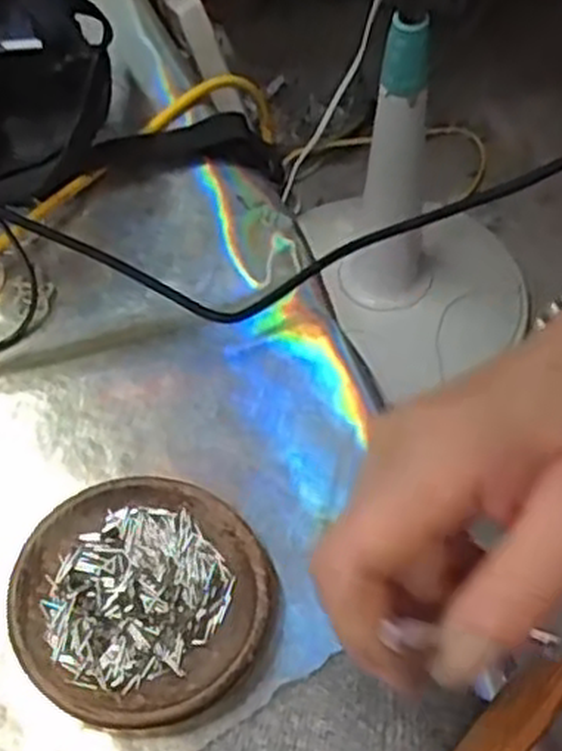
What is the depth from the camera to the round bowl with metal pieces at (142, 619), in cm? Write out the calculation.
Edges: (7, 604), (278, 604)
Physical span parallel to the image plane ≈ 12.3 cm
Apparent span = 278 - 7 = 271 px
Focal length ≈ 840 px
Distance = focal length · physical span / apparent span = 840 · 12.3 / 271 = 38.1 cm
